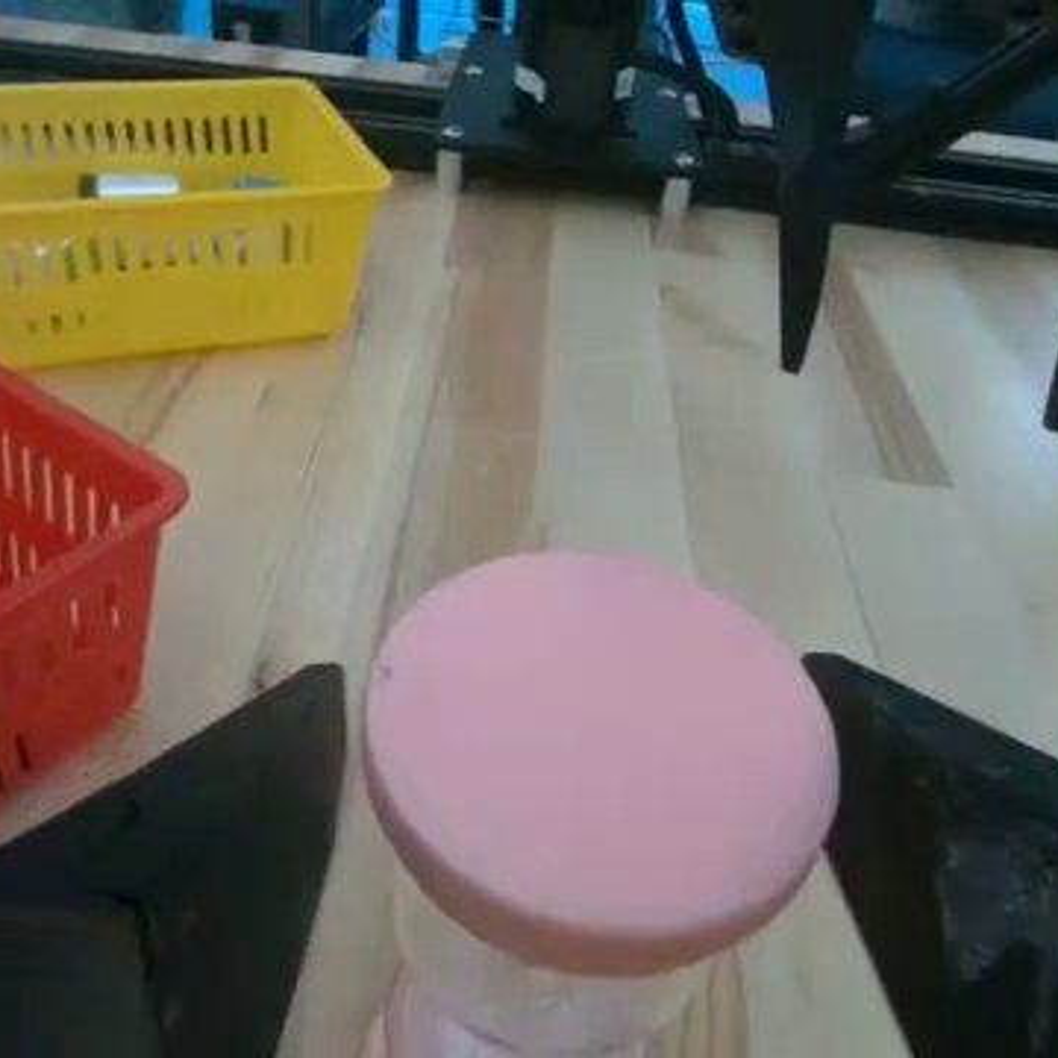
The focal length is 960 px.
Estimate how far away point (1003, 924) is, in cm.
7.0
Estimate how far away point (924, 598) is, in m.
0.255
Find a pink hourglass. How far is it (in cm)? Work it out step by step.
Position in the image: (601, 774)
Edge pixels: (377, 805), (833, 805)
Size in the image = 833 - 377 = 456 px
Actual size ~ 3.9 cm
Depth = focal length * actual size / size in the image = 960 * 3.9 / 456 = 8.2 cm
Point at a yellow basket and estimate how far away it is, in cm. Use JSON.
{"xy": [66, 277], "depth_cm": 27.8}
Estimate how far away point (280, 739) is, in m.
0.083
